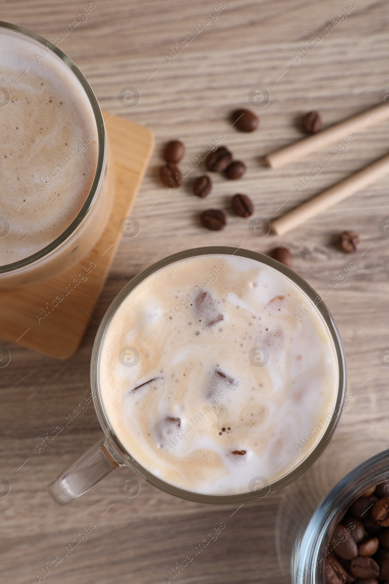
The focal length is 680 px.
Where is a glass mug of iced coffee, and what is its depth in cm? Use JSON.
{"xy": [214, 378], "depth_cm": 23.3}
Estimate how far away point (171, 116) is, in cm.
27.8
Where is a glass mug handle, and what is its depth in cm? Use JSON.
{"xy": [84, 474], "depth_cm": 23.6}
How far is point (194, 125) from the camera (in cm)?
27.9
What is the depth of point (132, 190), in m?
0.273
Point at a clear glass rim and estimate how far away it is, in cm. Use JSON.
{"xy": [110, 428], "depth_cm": 23.3}
